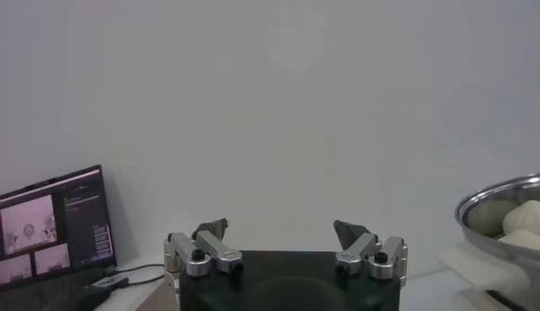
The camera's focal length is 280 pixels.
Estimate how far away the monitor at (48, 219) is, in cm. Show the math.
Real size ≈ 22.9 cm
Edges: (40, 182), (61, 275)
Apparent size = sqrt((61 - 40)^2 + (275 - 182)^2) = 95 px
Depth = focal length * real size / apparent size = 280 * 22.9 / 95 = 67.5 cm
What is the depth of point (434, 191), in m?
0.618
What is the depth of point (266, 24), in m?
0.643
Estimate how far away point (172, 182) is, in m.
0.673
